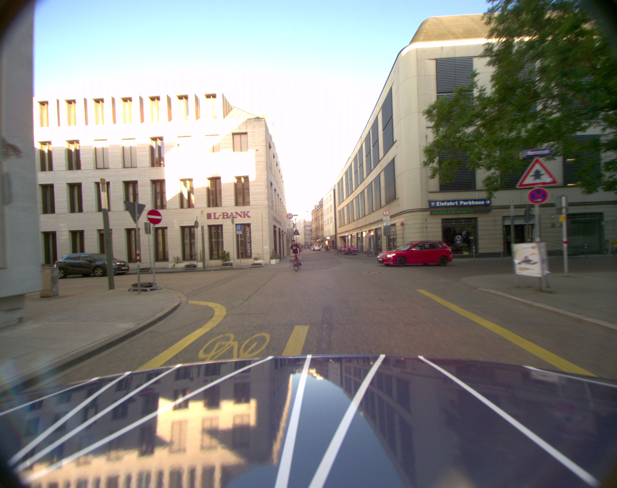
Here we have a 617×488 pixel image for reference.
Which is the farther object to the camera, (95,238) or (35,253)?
(95,238)

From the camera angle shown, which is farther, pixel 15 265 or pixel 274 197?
pixel 274 197

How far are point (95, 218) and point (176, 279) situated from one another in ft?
44.2

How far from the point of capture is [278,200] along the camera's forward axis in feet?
85.8

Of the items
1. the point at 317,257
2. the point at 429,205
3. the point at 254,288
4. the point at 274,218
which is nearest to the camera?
the point at 254,288

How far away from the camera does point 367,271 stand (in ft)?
34.6

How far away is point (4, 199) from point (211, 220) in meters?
14.5

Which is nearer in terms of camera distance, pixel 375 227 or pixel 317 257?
pixel 317 257

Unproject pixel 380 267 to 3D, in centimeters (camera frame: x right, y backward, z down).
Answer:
(389, -1192, 115)

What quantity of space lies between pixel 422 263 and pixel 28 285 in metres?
15.7

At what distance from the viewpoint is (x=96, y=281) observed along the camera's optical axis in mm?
12752

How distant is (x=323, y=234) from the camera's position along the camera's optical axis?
7263 centimetres

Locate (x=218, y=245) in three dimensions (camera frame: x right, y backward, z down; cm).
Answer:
(-790, -1876, -6)

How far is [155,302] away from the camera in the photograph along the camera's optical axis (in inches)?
270

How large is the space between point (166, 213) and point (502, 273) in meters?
22.4

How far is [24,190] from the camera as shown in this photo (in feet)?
14.5

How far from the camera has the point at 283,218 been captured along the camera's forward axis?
102 ft

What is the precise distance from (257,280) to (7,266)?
7.16m

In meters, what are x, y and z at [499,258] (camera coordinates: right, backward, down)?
(13.55, -15.47, 0.84)

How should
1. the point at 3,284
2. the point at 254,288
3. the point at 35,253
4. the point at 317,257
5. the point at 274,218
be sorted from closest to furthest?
1. the point at 3,284
2. the point at 35,253
3. the point at 254,288
4. the point at 274,218
5. the point at 317,257

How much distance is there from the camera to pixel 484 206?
17751 millimetres

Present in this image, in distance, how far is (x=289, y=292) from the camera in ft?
24.5

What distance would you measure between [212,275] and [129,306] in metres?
6.71
